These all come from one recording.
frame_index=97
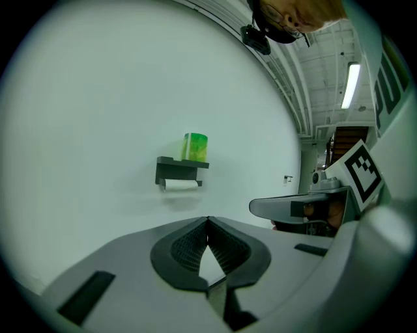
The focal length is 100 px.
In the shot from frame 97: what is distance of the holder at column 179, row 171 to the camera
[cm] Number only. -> 38.3
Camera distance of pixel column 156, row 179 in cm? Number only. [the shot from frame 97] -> 33.3
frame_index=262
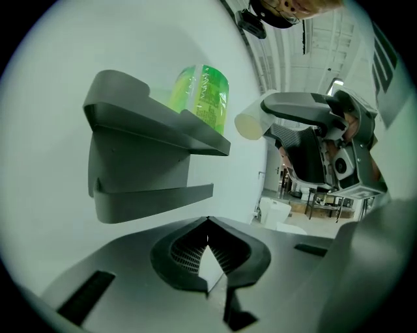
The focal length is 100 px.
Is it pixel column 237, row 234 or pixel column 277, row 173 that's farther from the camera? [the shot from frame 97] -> pixel column 277, row 173
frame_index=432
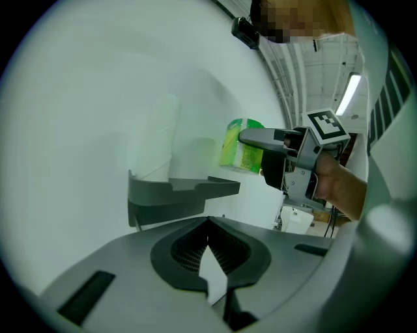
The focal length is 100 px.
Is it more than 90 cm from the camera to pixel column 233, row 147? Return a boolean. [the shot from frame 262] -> False
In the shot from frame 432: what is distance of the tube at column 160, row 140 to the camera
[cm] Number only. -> 9.8
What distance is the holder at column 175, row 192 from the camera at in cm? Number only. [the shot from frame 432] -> 8.6
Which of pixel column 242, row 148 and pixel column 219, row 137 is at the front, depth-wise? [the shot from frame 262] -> pixel column 219, row 137
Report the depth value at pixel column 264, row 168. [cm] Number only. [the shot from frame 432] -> 20.0
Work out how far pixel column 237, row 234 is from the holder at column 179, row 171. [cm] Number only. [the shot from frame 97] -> 34.8
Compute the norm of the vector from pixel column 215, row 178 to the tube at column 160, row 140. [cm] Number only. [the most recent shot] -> 16.1
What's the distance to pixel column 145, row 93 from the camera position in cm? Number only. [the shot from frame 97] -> 27.8
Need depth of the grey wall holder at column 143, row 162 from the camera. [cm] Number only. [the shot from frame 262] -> 13.1
